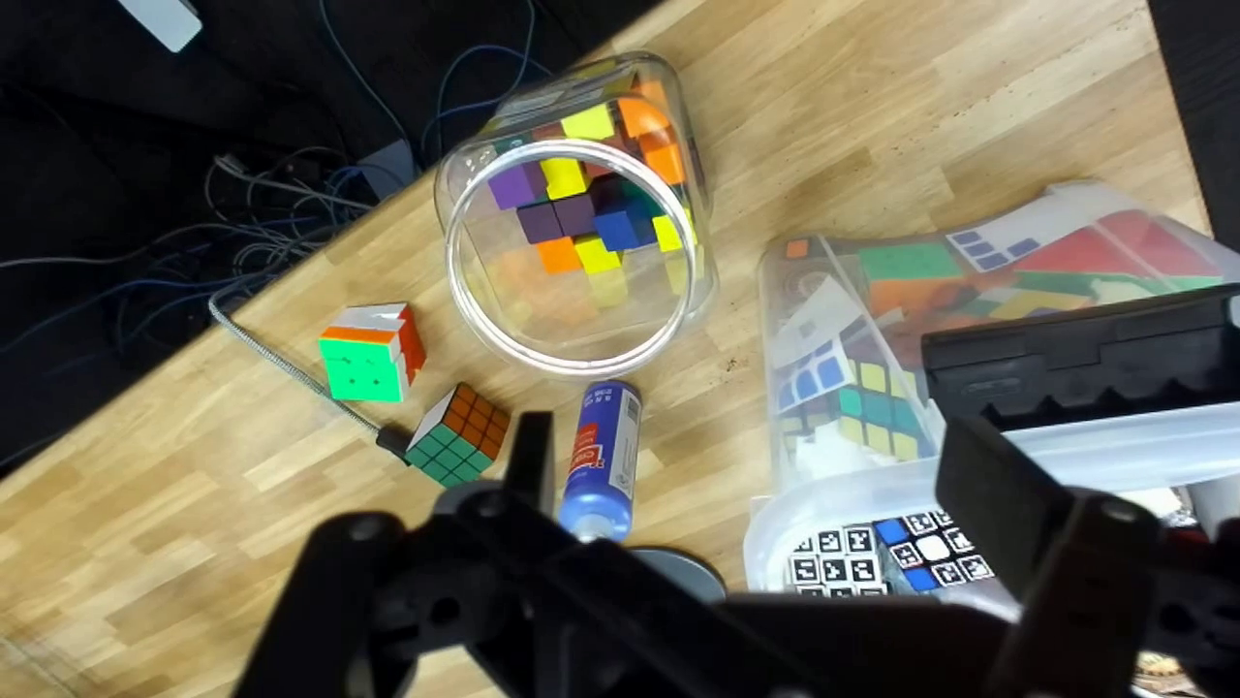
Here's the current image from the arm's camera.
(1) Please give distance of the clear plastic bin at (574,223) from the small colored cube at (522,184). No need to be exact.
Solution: around 4 centimetres
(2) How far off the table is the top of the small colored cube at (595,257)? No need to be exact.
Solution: around 6 centimetres
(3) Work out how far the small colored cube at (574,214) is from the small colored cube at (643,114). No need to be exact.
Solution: around 8 centimetres
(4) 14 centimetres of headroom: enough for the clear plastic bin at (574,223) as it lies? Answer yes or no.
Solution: no
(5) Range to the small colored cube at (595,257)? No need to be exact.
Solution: around 47 centimetres
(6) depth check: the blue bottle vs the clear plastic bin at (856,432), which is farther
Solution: the blue bottle
